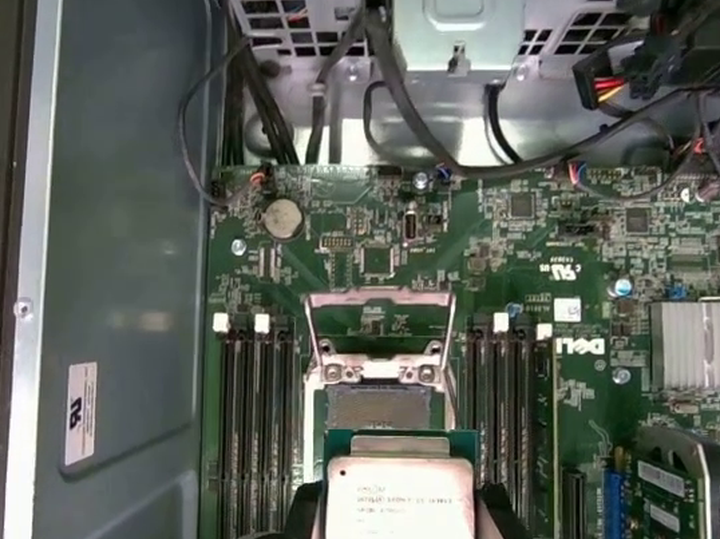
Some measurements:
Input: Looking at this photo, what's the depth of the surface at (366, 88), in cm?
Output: 30.2 cm.
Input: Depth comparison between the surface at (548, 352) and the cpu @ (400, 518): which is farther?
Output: The surface at (548, 352).
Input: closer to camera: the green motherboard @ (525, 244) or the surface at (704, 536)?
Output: The surface at (704, 536).
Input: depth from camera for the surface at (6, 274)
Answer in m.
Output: 0.126 m.
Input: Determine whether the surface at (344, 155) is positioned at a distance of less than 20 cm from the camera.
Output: No.
